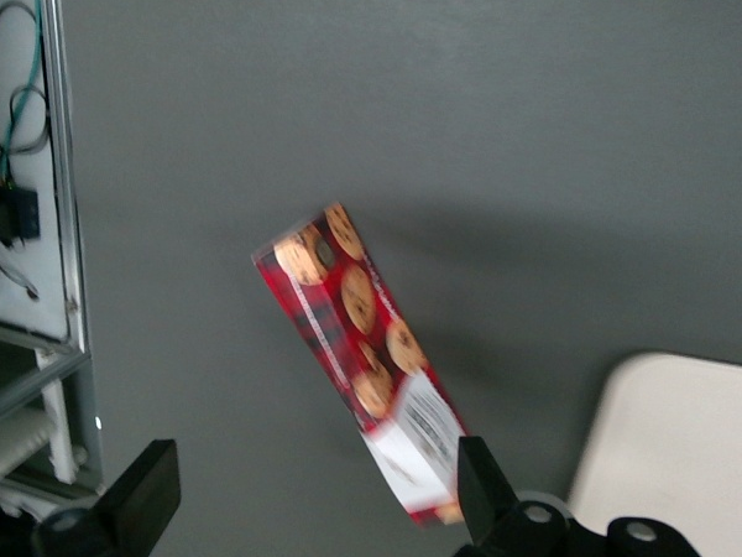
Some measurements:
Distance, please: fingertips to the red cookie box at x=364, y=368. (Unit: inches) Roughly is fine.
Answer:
7 inches
